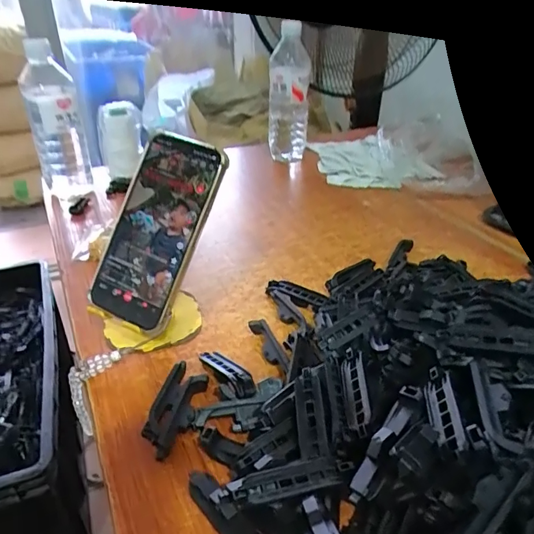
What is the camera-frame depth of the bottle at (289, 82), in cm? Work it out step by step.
Edge pixels: (291, 19), (288, 162)
Physical size across the view ≈ 25.3 cm
Size in pixels = √((291 − 288)² + (162 − 19)²) = 143 px
Focal length ≈ 450 px
Depth = focal length × physical size ÷ size in pixels = 450 × 25.3 ÷ 143 = 79.6 cm
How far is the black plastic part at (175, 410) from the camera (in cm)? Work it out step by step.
Edge pixels: (204, 374), (158, 460)
Physical size across the view ≈ 7.5 cm
Size in pixels = √((204 − 158)² + (460 − 374)²) = 98 px
Depth = focal length × physical size ÷ size in pixels = 450 × 7.5 ÷ 98 = 34.4 cm
